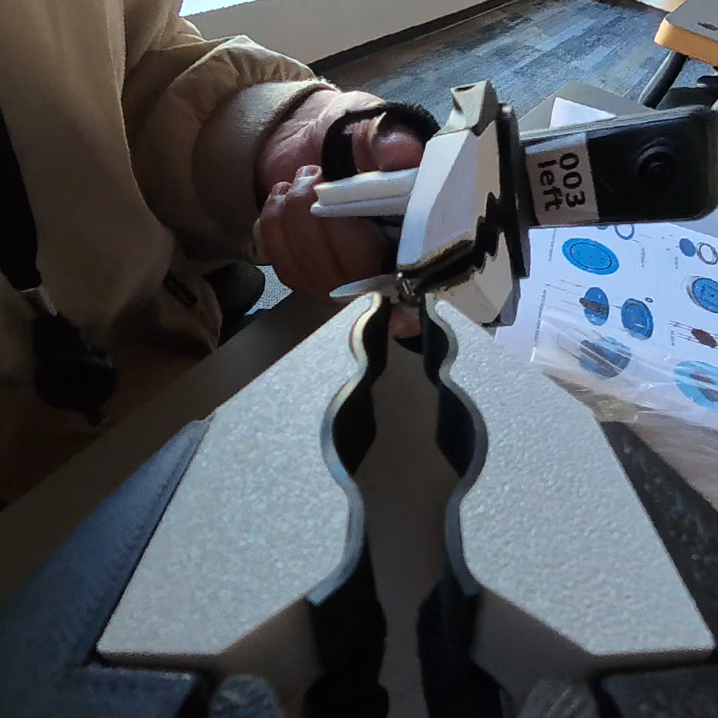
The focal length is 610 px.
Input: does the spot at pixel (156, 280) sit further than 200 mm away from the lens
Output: yep
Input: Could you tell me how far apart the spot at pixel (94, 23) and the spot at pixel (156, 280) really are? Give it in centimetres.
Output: Estimated: 13.4 cm.
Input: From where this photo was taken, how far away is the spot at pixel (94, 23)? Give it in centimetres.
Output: Roughly 27.1 cm from the viewpoint.
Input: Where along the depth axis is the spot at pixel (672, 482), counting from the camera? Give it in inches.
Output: About 3.2 in.
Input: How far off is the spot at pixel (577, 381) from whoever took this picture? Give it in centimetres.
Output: Roughly 31.1 cm from the viewpoint.
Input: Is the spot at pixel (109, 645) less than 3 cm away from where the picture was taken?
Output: nope
